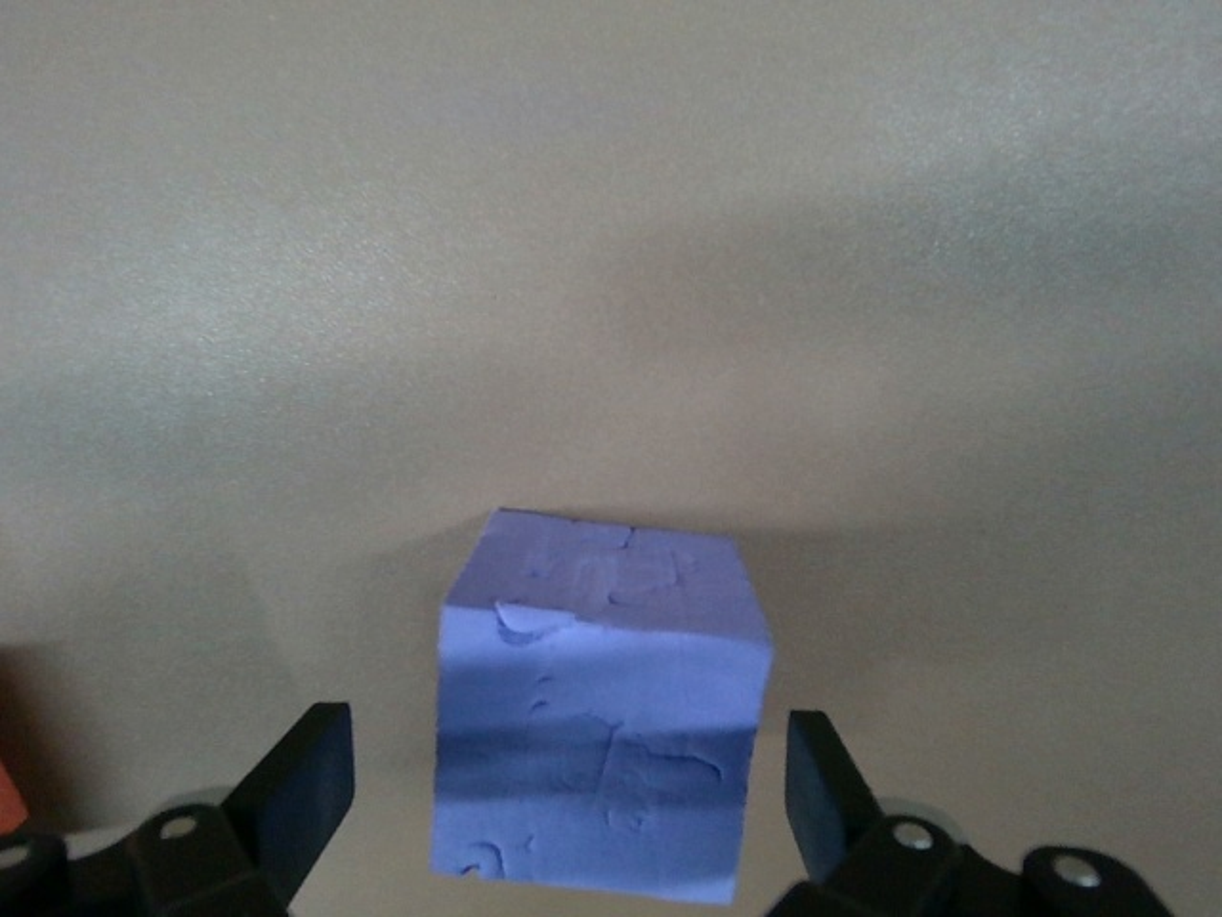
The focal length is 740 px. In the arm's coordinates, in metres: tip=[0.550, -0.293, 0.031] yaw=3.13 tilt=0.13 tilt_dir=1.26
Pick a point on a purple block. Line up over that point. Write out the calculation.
Purple block: pixel (594, 736)
Where the gripper would land: (570, 746)
Offset right in the image ≈ 0.008 m
Offset up in the image ≈ 0.017 m
Image right, in the arm's axes = (cos(yaw), sin(yaw)) = (cos(3.13), sin(3.13)) = (-1.000, 0.012)
Image up, in the arm's axes = (-sin(yaw), cos(yaw)) = (-0.012, -1.000)
Move = offset right × image right + offset up × image up = 0.008 × (-1.000, 0.012) + 0.017 × (-0.012, -1.000) = (-0.008, -0.017) m
New position = tip + move = (0.550, -0.293) + (-0.008, -0.017) = (0.542, -0.310) m
Distance to move = √((-0.008)² + (-0.017)²) = 0.019 m
Lined up before moving (within 0.02 m)? 0.019 < 0.02, so yes
